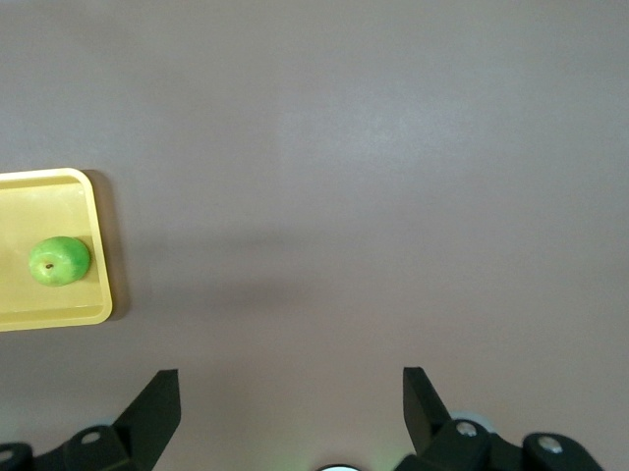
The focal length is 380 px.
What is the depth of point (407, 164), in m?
0.619
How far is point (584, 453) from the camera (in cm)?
9.3
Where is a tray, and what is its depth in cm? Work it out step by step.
Location: (44, 203)
Endpoints: (44, 170), (56, 326)
Span in the image = sqrt((56 - 44)^2 + (326 - 170)^2) = 156 px
Real span ≈ 26.5 cm
Depth = focal length * real span / span in the image = 380 * 26.5 / 156 = 64.6 cm
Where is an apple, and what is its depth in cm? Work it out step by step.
Location: (60, 259)
Endpoints: (59, 236), (59, 286)
Span in the image = 286 - 236 = 50 px
Real span ≈ 7.8 cm
Depth = focal length * real span / span in the image = 380 * 7.8 / 50 = 59.3 cm
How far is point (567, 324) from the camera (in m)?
0.656
